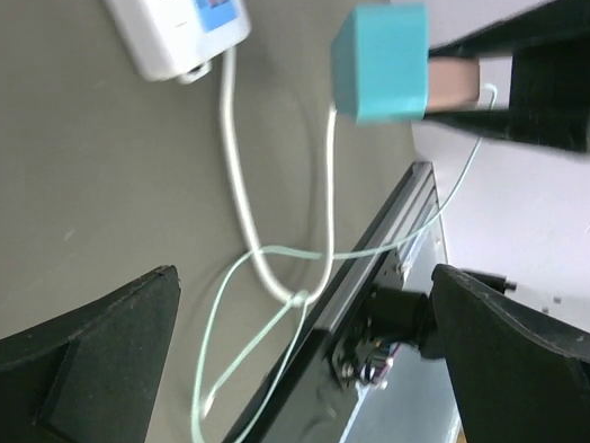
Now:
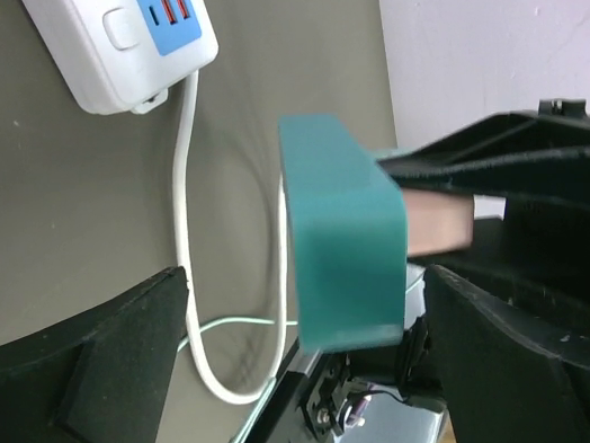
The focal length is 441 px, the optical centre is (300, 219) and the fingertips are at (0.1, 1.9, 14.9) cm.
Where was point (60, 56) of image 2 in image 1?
[130, 34]
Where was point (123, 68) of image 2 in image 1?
[176, 41]
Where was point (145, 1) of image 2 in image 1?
out of view
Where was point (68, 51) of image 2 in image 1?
[136, 28]
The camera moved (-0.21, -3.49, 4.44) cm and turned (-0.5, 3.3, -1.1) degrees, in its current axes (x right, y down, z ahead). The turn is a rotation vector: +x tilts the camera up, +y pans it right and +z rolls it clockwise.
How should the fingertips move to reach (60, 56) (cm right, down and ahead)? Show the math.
Match in image 1: (130, 34)
Lens distortion: small
With the camera's turn undone = (130, 34) rotated by (0.5, -3.3, 1.1) degrees = (103, 21)
Disparity in x = 103 - 60 = 43 px
Pixels from centre = 103 - 300 = -197 px
Depth = (focal length * move right - pixels from centre * move ahead) / disparity = (441 * (-0.21) - (-197) * 4.44) / 43 = (-92.61 - (-874.68)) / 43 = 782.07 / 43 = 18.2 cm
Right of the camera: about -10.1 cm
Down from the camera: about -6.8 cm
Offset = (right, down, depth) - fingertips = (-10.1, -6.8, 18.2) - (0.1, 1.9, 14.9) = (-10.2, -8.7, 3.3) cm
Between the fingers? no
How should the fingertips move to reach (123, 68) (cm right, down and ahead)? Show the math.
Match in image 1: (176, 41)
Lens distortion: small
With the camera's turn undone = (176, 41) rotated by (0.5, -3.3, 1.1) degrees = (151, 31)
Disparity in y = 31 - 68 = -37 px
Pixels from centre = 31 - 219 = -188 px
Depth = (focal length * move down - pixels from centre * move ahead) / disparity = (441 * (-3.49) - (-188) * 4.44) / (-37) = (-1539.09 - (-834.72)) / (-37) = -704.37 / (-37) = 19.0 cm
Right of the camera = (x - centre x) * depth / focal length = (123 - 300) * 19.0 / 441 = -7.6 cm
Down from the camera = (y - centre y) * depth / focal length = (68 - 219) * 19.0 / 441 = -6.5 cm
Offset = (right, down, depth) - fingertips = (-7.6, -6.5, 19.0) - (0.1, 1.9, 14.9) = (-7.7, -8.4, 4.1) cm
Between the fingers? no
